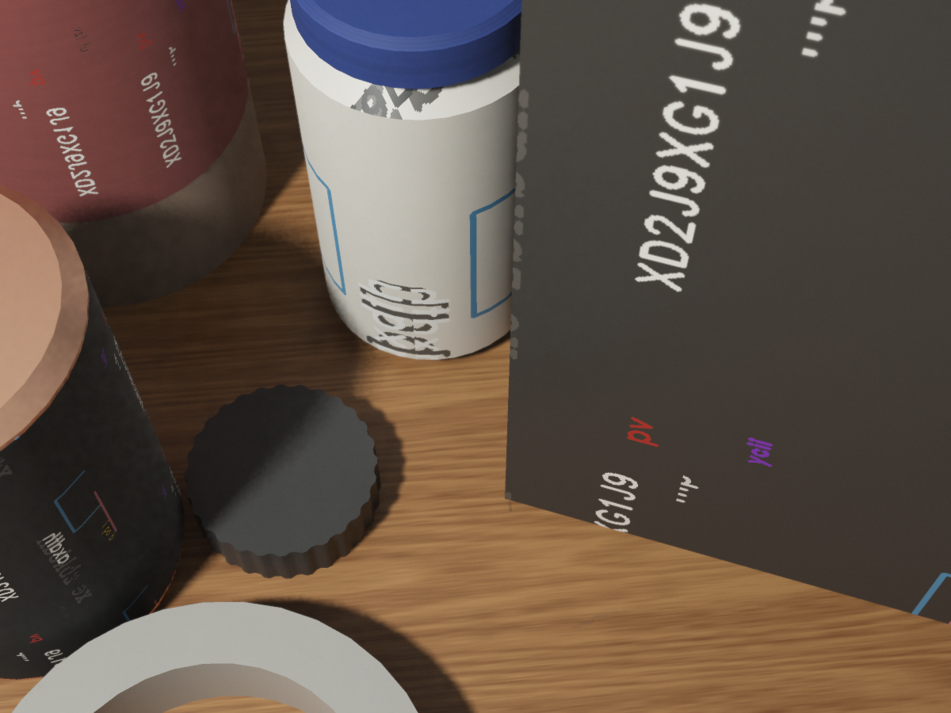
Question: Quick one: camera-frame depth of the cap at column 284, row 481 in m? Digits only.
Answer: 0.347

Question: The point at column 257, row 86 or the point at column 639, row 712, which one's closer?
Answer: point at column 639, row 712

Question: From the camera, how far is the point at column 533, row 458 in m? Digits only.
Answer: 0.335

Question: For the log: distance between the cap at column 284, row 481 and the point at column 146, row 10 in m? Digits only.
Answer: 0.119

